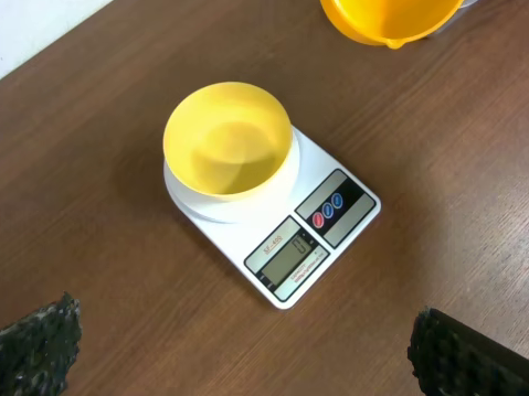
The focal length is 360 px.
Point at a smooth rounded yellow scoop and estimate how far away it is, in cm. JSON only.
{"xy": [226, 141], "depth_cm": 37.6}
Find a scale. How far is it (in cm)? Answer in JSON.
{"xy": [281, 232], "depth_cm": 35.6}
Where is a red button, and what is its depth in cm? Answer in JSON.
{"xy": [318, 220], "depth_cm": 36.1}
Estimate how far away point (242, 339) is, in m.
0.342
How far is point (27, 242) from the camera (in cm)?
39.7
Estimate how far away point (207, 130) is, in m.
0.378
